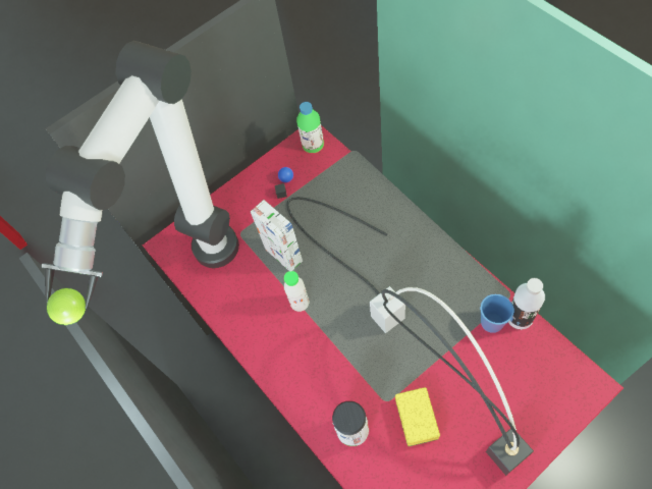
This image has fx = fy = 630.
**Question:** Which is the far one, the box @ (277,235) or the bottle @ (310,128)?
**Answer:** the bottle

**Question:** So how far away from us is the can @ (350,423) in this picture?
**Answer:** 1.20 metres

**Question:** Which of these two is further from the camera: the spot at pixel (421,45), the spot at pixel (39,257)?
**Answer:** the spot at pixel (39,257)

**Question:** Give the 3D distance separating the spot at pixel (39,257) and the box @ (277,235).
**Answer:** 1.64 metres

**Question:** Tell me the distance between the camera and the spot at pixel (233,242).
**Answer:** 1.52 metres

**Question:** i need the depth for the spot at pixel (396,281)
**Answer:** 1.46 metres

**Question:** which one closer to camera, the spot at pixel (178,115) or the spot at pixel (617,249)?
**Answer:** the spot at pixel (178,115)

